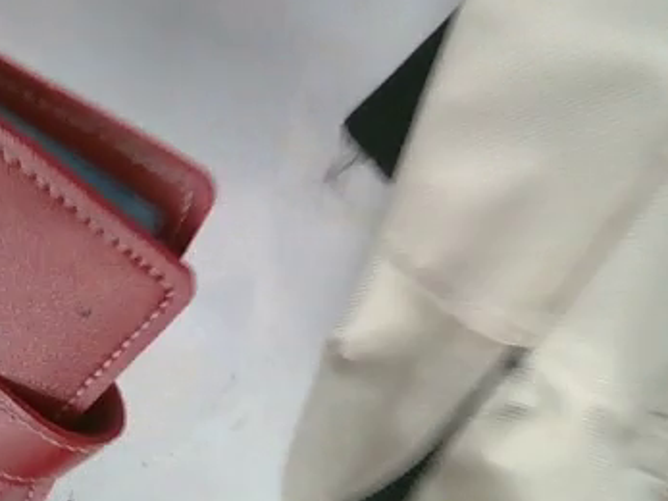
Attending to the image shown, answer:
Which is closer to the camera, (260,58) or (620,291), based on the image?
(620,291)

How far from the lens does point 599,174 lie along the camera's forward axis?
159mm

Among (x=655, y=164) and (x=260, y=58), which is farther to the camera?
(x=260, y=58)

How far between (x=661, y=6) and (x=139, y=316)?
0.359ft

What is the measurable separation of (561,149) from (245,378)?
0.138 metres

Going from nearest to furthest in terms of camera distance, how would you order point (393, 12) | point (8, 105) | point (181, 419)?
1. point (8, 105)
2. point (393, 12)
3. point (181, 419)

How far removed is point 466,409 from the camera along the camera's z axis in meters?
0.182

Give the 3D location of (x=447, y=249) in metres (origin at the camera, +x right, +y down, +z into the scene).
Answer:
(0.025, 0.000, 0.175)

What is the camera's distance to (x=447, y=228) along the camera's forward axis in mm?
174

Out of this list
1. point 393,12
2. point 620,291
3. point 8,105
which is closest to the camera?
point 8,105

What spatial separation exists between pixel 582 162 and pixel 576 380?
0.157 ft

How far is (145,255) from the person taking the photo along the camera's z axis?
12.7cm

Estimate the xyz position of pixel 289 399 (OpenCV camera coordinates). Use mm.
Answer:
(-15, 50, 249)

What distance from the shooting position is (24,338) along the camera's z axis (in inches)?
5.21

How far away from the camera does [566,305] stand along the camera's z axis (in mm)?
168

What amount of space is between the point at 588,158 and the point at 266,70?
0.108 metres

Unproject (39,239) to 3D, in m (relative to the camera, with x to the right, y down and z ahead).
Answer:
(-0.050, -0.002, 0.125)

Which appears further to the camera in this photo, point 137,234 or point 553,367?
point 553,367

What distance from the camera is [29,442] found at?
13.9cm

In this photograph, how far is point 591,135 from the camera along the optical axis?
158 millimetres

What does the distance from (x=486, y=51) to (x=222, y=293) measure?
0.127 meters

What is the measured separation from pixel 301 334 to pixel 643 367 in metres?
0.109

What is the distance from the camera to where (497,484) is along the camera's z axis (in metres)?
0.186
